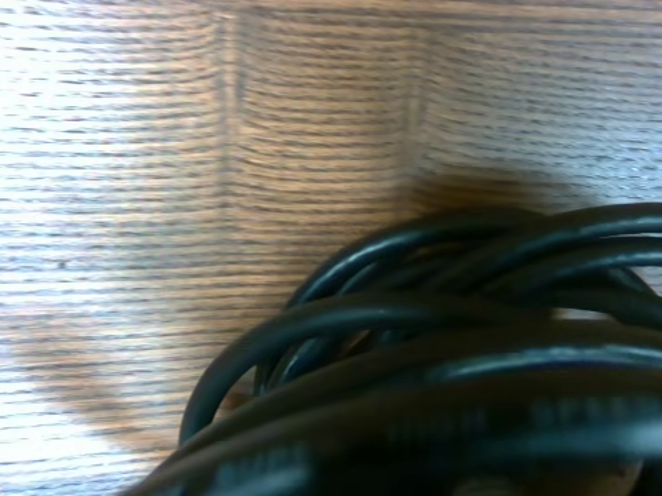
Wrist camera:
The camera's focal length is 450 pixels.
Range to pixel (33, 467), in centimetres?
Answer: Around 10.2 cm.
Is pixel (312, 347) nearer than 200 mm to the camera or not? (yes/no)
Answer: Yes.
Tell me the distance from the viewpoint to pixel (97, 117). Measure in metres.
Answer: Around 0.083 m.
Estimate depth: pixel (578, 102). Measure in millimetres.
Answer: 96 mm from the camera.
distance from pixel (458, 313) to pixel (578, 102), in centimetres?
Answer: About 5.8 cm apart.
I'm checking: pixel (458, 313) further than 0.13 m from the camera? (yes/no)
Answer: No.
